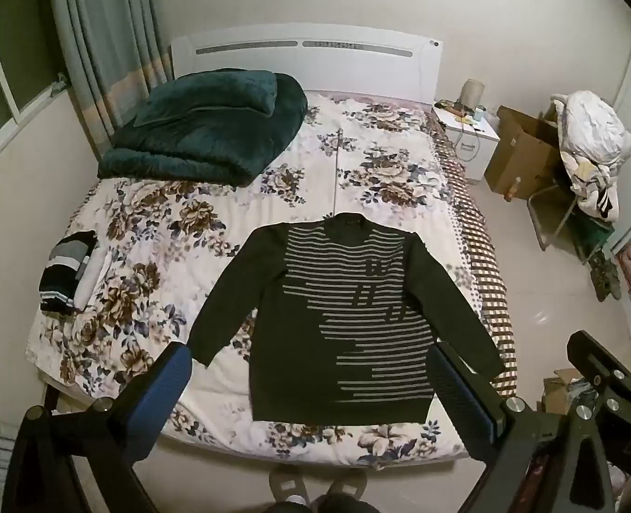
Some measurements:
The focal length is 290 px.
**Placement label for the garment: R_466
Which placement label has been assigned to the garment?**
The garment has been assigned the placement label R_466.

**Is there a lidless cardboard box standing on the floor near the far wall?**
Yes, there is.

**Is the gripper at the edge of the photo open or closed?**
The gripper appears to be open.

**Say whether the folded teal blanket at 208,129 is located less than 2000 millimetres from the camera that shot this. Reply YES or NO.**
YES

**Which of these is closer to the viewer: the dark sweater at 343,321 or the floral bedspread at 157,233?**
the dark sweater

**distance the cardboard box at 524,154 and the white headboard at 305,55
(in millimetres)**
approximately 1581 millimetres

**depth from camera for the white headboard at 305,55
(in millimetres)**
approximately 1426 millimetres

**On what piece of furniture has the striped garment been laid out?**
A bed

